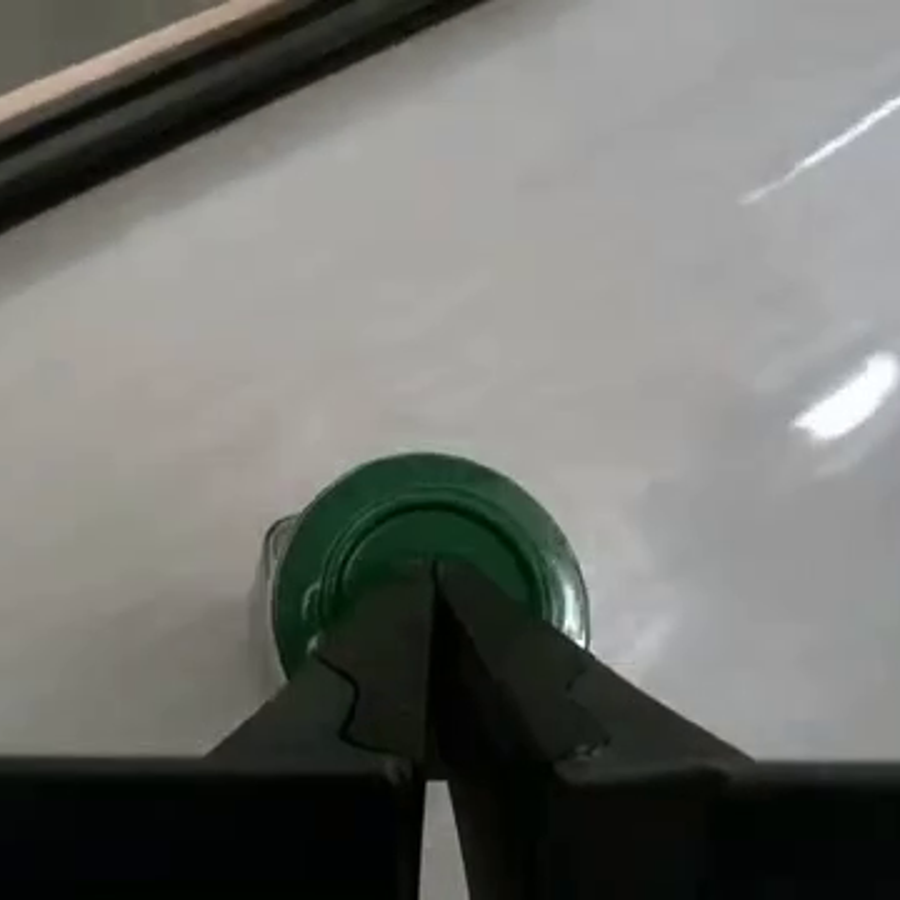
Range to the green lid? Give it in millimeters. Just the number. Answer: 110
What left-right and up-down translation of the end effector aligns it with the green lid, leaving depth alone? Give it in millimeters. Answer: left: 2 and up: 11
